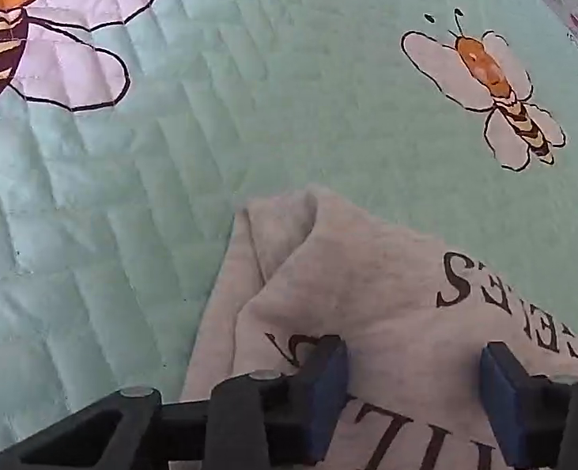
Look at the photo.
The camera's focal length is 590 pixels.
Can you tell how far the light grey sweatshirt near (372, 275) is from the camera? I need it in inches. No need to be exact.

Approximately 7 in.

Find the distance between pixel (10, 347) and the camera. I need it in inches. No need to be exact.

Close to 5 in.

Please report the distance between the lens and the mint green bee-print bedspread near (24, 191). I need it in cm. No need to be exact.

The depth is 14 cm.

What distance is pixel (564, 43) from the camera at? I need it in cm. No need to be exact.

Pixel (564, 43) sits about 63 cm away.

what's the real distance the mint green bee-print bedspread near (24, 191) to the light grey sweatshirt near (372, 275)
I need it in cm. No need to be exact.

My estimate is 10 cm.

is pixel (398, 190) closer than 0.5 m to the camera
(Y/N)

Y

